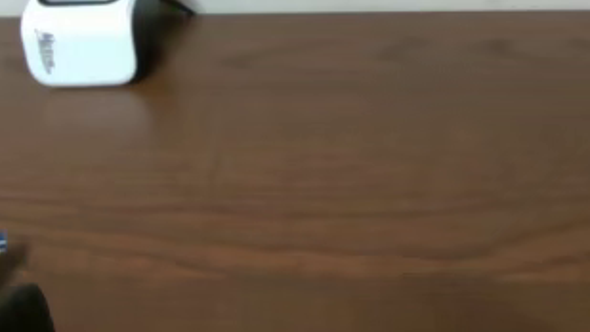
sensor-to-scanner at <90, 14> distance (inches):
18.9
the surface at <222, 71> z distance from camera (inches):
20.4
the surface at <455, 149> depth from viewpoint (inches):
15.8
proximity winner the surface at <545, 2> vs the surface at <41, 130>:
surface at <41, 130>
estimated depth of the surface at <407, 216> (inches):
13.9
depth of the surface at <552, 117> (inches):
16.5
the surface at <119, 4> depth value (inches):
19.0
